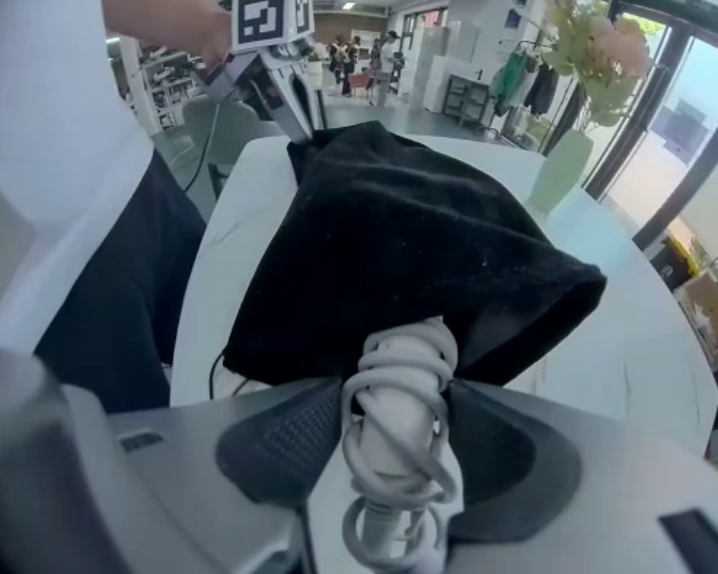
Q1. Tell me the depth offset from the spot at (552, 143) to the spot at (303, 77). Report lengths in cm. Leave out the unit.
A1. -155

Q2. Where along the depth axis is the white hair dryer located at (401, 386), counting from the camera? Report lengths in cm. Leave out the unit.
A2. 8

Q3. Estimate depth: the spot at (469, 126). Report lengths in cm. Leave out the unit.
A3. 273

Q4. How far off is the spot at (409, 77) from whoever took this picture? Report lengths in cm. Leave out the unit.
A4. 323

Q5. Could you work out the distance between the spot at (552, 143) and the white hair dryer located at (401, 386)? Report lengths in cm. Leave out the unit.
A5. 346

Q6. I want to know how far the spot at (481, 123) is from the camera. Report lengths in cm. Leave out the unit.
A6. 254

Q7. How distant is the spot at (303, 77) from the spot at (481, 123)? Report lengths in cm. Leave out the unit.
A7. 378

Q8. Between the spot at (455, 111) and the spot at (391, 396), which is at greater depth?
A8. spot at (455, 111)

